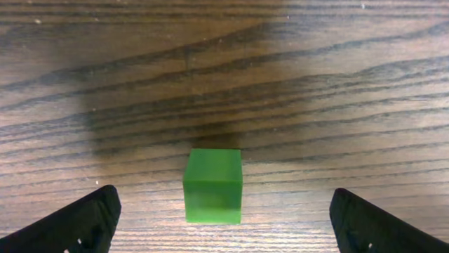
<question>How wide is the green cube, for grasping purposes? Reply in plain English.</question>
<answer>The width across the green cube works out to 2.5 cm.</answer>
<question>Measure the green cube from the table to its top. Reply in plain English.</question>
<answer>The green cube stands 2.9 cm high.</answer>
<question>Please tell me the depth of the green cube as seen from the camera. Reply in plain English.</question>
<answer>The green cube sits 9.6 cm from the camera.</answer>
